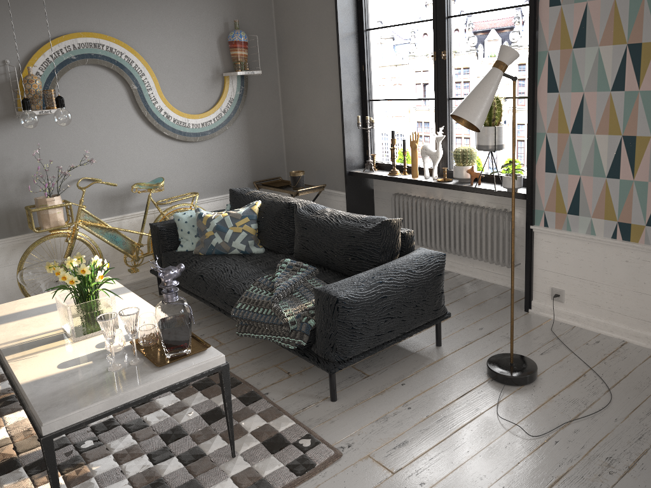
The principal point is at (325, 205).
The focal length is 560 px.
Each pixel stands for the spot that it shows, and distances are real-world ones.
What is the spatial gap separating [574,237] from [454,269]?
4.26ft

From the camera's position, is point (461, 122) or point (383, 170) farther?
point (383, 170)

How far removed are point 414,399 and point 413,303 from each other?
1.61 feet

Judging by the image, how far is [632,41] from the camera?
2.98 metres

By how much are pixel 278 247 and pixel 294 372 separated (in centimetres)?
105

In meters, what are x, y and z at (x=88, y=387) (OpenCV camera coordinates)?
(-0.91, 0.70, 2.15)

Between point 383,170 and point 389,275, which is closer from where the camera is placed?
point 389,275

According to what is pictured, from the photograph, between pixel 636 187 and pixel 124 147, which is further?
pixel 124 147

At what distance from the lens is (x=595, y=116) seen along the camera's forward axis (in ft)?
10.5

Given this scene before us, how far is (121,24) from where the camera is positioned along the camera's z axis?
453cm

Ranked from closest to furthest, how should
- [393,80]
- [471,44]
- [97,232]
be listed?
1. [97,232]
2. [471,44]
3. [393,80]

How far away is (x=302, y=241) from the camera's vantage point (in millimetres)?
3665

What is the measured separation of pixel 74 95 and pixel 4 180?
2.69 feet

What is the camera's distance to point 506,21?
37373 mm

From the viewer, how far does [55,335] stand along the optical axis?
8.64ft

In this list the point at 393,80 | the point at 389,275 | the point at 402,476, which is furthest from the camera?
the point at 393,80

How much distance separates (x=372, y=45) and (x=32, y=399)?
153 inches

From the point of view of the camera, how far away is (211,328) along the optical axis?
150 inches

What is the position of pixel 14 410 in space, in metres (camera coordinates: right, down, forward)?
(-1.62, 1.06, 2.93)

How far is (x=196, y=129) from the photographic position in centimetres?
501

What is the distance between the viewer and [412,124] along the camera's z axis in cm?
4546

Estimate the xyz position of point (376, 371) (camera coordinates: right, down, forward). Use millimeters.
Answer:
(284, 922, 3125)

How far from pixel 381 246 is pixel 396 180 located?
1358 mm
